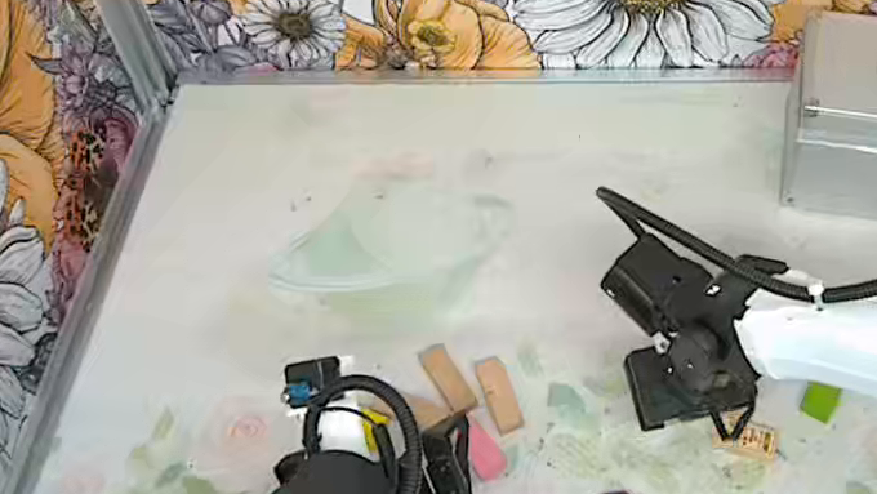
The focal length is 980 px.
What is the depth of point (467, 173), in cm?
114.0
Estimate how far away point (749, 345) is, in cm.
66.2
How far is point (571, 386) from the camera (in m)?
0.971
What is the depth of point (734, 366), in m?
0.697
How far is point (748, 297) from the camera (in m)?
0.675
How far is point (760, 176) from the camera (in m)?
1.115
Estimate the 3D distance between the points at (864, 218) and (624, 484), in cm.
43.2
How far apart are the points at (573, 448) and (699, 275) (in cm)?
26.3
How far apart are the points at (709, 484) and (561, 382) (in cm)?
17.0
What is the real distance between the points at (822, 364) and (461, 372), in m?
0.445
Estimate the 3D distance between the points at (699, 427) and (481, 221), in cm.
33.9
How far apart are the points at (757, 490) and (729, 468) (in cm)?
3.2
